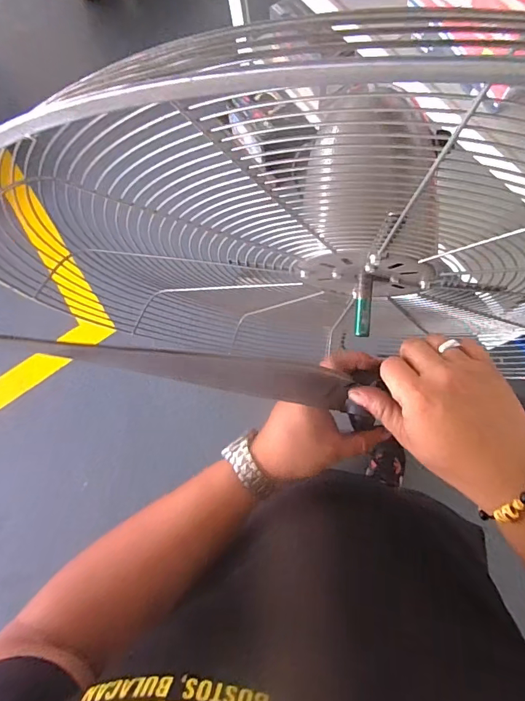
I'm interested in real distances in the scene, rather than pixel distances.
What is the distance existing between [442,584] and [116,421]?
50.54 inches

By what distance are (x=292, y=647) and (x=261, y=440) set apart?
21.0 centimetres

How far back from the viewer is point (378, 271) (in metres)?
0.414

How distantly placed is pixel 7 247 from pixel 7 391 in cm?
142.0

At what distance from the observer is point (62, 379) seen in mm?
1575

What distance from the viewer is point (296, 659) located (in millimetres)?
457

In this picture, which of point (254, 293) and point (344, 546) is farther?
point (254, 293)

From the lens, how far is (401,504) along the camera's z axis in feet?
1.552

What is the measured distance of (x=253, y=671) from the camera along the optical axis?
44.8 cm

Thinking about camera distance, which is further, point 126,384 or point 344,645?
point 126,384

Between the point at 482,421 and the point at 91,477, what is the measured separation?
4.813 feet

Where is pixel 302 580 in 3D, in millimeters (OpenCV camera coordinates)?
(44, 228, 476)

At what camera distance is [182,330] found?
27.27 inches

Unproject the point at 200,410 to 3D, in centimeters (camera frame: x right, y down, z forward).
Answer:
(-20.1, 17.8, 148.0)

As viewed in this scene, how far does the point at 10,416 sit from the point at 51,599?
1410 millimetres

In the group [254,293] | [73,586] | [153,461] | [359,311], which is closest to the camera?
[73,586]

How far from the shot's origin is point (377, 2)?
94.8cm

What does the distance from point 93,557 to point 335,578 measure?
24.0 centimetres

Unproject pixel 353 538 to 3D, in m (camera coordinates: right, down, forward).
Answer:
(0.099, 0.191, 0.480)

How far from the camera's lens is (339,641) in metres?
0.457

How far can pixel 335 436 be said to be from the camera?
1.282ft

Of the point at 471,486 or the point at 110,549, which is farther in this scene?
the point at 110,549

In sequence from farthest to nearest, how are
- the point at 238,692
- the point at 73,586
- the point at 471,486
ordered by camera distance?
the point at 73,586, the point at 471,486, the point at 238,692
